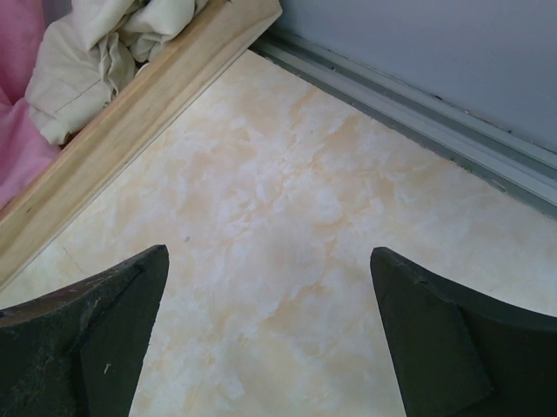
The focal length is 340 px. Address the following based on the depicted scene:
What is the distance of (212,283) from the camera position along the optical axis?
25.6 cm

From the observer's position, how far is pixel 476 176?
8.36 inches

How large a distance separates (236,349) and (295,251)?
0.078m

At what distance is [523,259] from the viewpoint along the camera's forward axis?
186mm

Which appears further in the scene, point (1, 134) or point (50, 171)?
point (1, 134)

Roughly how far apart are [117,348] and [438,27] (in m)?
0.248

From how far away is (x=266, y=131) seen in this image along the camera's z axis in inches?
11.52

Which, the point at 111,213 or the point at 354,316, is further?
the point at 111,213

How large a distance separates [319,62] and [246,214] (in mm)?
161

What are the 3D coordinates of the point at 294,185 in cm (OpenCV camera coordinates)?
(1.2, -2.0, 26.1)

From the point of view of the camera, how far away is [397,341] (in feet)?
0.394

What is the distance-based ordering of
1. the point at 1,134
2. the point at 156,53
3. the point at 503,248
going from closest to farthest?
1. the point at 503,248
2. the point at 156,53
3. the point at 1,134

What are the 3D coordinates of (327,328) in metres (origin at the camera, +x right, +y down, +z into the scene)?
(0.031, 0.073, 0.212)

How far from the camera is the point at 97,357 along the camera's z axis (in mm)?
93

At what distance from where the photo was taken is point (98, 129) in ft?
1.011

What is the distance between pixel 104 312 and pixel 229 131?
236mm

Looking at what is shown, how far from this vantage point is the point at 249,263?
0.821 feet

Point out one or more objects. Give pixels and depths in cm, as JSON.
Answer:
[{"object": "metal rail", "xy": [419, 104], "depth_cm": 26.4}, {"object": "crumpled beige cloth", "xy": [96, 51], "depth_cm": 31.1}]
